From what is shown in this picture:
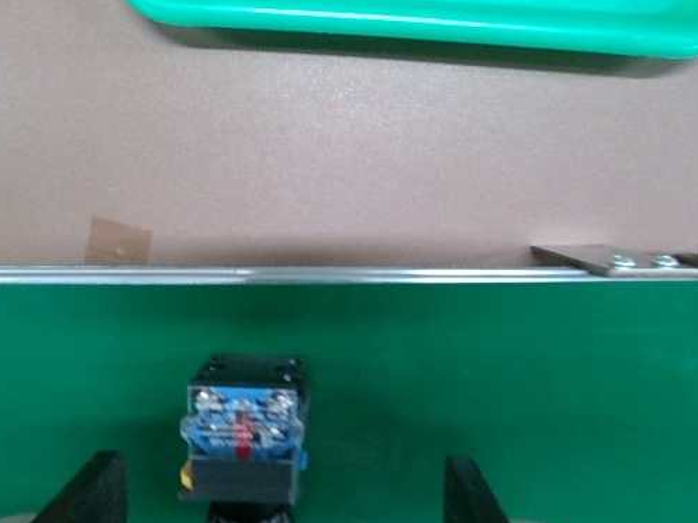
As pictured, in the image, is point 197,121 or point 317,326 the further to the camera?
point 197,121

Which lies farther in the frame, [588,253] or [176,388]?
[588,253]

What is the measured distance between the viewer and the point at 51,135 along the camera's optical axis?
241 mm

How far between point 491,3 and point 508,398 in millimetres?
161

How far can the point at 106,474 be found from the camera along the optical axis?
0.13 meters

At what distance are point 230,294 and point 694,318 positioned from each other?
15.5cm

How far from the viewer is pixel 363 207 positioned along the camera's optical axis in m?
0.25

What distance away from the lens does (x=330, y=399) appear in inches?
7.33

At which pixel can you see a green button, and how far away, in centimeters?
(239, 440), 15.1 centimeters

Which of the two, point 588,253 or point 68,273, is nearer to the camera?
point 68,273

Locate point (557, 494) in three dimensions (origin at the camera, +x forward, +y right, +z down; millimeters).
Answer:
(192, 73, 82)

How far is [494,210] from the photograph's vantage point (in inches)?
9.72

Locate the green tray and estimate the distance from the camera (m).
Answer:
(435, 0), 0.230 m

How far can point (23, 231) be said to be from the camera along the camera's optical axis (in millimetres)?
247

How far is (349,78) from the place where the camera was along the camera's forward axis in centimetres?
23.8

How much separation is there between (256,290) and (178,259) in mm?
85

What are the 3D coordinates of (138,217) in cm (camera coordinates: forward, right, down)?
(24.7, -9.7, -2.0)

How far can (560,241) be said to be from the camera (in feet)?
0.82

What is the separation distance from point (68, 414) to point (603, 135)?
243mm
